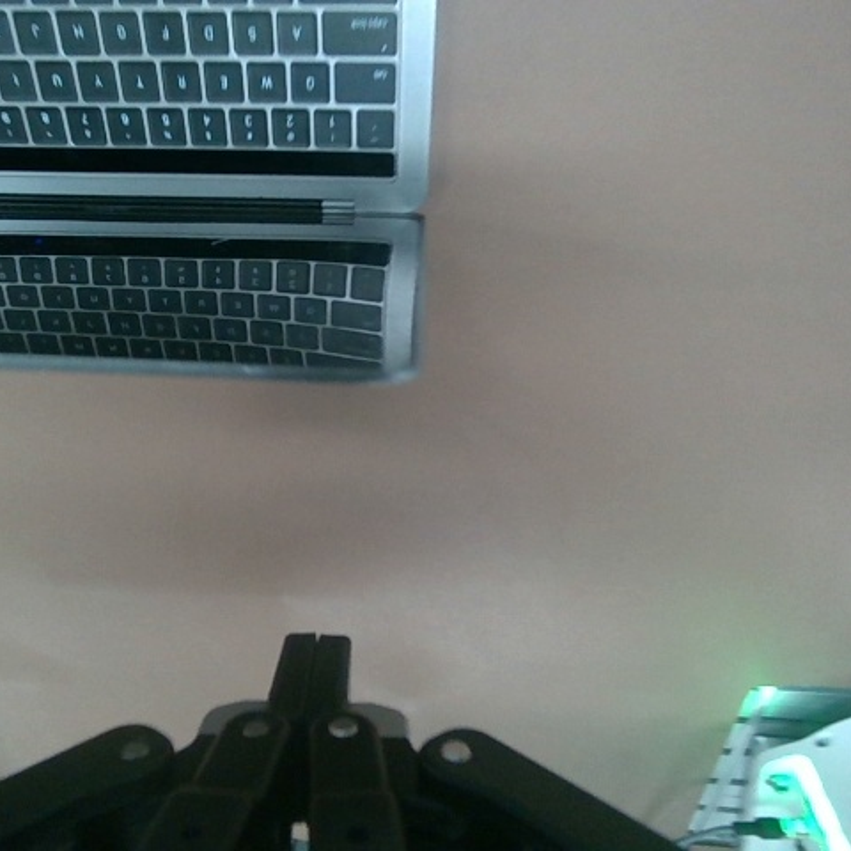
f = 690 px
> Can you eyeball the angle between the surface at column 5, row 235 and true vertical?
75°.
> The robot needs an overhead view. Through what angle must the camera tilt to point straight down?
31°.
